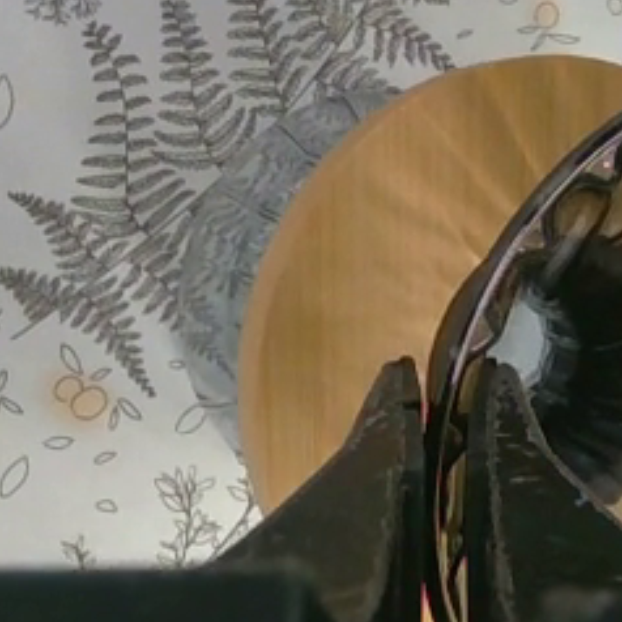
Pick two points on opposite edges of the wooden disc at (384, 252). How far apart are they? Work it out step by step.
Real size ≈ 8.5 cm
Edges: (241, 427), (546, 55)
Size in pixels = √((546 − 241)² + (427 − 55)²) = 481 px
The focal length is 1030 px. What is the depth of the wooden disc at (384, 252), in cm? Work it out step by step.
Depth = focal length × real size / size in pixels = 1030 × 8.5 / 481 = 18.2 cm
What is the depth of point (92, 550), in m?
0.26
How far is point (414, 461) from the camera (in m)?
0.11
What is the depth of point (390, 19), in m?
0.29
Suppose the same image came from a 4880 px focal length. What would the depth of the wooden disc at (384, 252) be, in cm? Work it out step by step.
Depth = focal length × real size / size in pixels = 4880 × 8.5 / 481 = 86.2 cm
